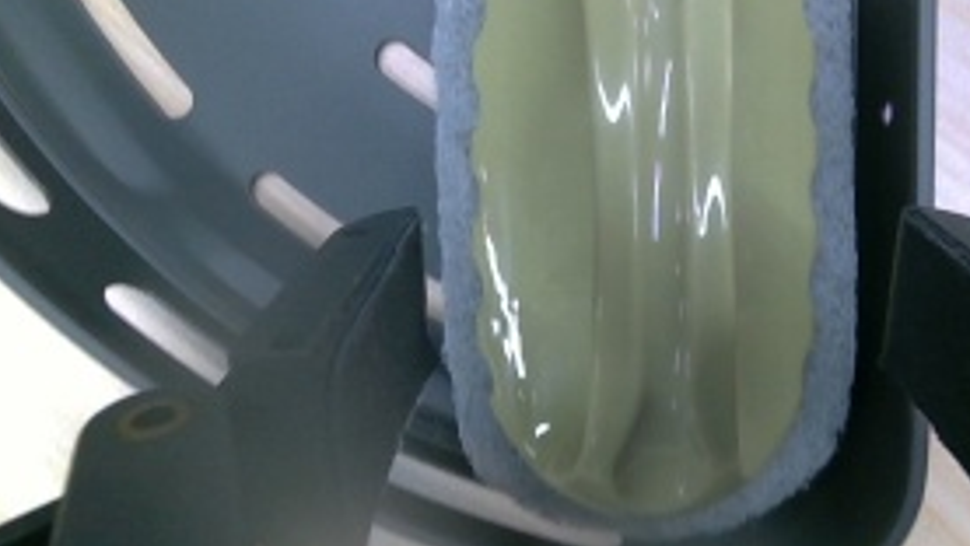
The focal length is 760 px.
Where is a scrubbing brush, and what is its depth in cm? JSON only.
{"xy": [639, 36], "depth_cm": 11.7}
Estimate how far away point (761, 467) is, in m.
0.140
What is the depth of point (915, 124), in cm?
13.5
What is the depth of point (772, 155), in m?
0.136
